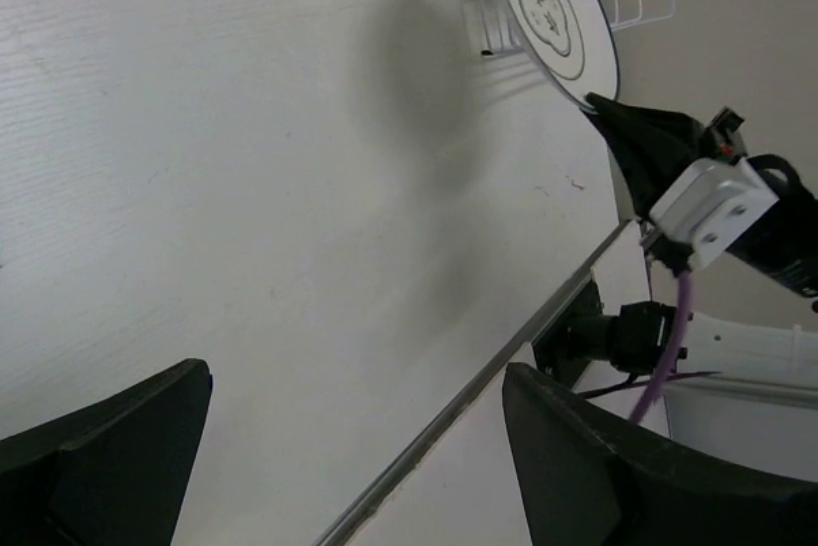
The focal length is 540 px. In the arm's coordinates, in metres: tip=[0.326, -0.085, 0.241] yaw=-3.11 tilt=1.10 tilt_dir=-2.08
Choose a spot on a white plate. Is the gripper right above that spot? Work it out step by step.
White plate: pixel (560, 15)
Going straight down, the gripper lands at: (87, 336)
Offset right in the picture ≈ 0.301 m
Offset up in the picture ≈ 0.247 m
Picture right, in the arm's axes = (cos(yaw), sin(yaw)) = (cos(-3.11), sin(-3.11)) = (-1.000, -0.032)
Picture up, in the arm's axes = (-sin(yaw), cos(yaw)) = (0.032, -1.000)
Move = offset right × picture right + offset up × picture up = 0.301 × (-1.000, -0.032) + 0.247 × (0.032, -1.000) = (-0.293, -0.257) m
Target = tip + move = (0.326, -0.085) + (-0.293, -0.257) = (0.033, -0.342) m
Distance to move = √((-0.293)² + (-0.257)²) = 0.390 m
Lined up (within 0.02 m)? 0.390 ≥ 0.02, so no
